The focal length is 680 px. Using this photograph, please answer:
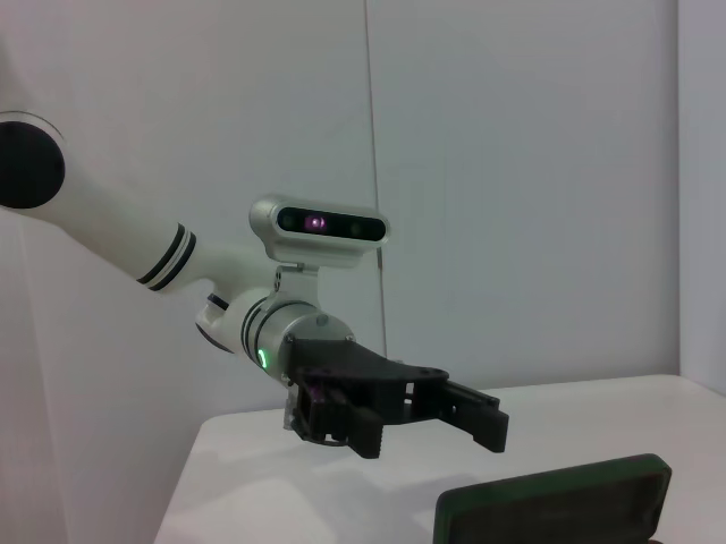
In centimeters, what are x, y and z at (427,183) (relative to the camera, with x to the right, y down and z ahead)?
(6.6, -10.7, 80.3)

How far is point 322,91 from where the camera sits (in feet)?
2.521

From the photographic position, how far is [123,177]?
2.459 ft

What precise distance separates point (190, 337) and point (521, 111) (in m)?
0.462

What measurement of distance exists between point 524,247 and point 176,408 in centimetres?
45.3

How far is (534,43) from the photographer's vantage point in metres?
0.784

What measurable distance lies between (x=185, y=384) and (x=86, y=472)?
0.494ft

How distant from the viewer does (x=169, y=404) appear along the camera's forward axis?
797 millimetres

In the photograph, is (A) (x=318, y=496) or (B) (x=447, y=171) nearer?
(A) (x=318, y=496)

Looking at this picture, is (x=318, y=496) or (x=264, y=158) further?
(x=264, y=158)

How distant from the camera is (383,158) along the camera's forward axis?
791 mm

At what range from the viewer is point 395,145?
0.790m

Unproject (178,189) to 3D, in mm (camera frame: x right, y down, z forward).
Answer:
(-212, -93, 761)

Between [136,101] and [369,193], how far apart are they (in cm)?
27.0

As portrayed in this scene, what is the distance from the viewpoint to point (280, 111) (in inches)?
30.12

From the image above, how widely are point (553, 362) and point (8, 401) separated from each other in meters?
1.219

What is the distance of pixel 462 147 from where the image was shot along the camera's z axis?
0.800m

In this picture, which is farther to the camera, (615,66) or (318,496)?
(615,66)

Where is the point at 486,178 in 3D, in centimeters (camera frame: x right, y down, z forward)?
(13.6, -11.3, 81.0)

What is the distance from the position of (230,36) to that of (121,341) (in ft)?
1.173

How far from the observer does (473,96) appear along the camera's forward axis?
790 mm
